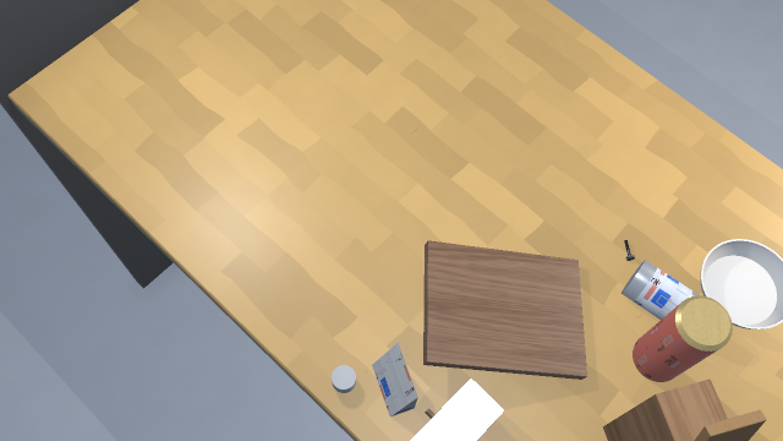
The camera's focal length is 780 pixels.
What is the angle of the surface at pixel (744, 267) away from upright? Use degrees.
90 degrees

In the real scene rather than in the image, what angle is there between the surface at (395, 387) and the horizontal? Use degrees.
64 degrees

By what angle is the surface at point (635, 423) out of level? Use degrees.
90 degrees

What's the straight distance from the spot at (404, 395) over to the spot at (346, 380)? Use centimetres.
6 cm

